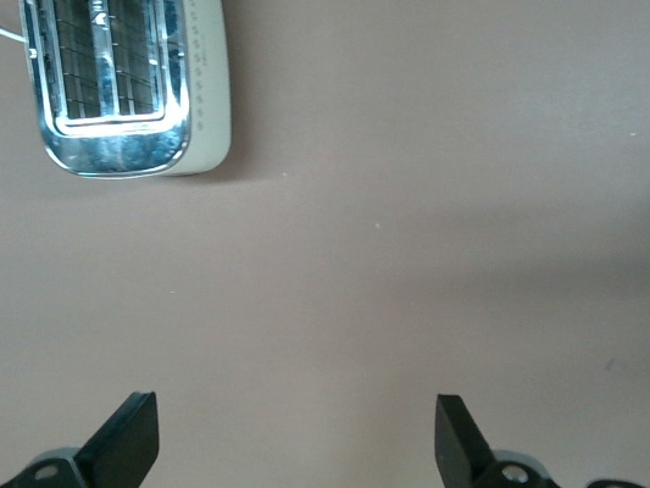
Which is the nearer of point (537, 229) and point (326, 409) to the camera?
point (537, 229)

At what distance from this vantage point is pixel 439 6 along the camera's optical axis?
23.08 inches

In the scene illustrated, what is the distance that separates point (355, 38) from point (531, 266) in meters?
0.377

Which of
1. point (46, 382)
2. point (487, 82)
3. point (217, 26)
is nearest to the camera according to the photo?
point (217, 26)

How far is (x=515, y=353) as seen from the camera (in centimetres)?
65.2

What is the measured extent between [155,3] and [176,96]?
0.087 meters

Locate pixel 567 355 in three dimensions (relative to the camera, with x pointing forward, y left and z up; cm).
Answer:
(64.8, -33.6, -15.4)

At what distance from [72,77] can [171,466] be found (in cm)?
56.0

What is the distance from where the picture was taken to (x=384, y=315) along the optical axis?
2.146 feet

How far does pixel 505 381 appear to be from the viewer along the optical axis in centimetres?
65.9

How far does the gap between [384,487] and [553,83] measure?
60.7 cm

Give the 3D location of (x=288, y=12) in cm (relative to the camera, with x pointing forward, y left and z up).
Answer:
(59.8, 4.6, 29.4)

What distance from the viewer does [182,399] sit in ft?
2.272

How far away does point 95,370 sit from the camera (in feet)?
2.273

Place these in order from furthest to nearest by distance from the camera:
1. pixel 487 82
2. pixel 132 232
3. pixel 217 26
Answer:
pixel 132 232 > pixel 487 82 > pixel 217 26

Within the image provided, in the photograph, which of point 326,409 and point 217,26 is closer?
point 217,26

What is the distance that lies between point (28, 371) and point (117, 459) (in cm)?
70.8

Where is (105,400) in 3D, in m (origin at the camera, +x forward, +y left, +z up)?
(0.700, 0.327, -0.234)

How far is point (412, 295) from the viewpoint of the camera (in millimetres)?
648

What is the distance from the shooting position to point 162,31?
439mm

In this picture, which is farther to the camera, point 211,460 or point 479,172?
point 211,460

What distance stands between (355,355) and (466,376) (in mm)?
158

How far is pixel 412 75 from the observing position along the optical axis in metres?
0.601
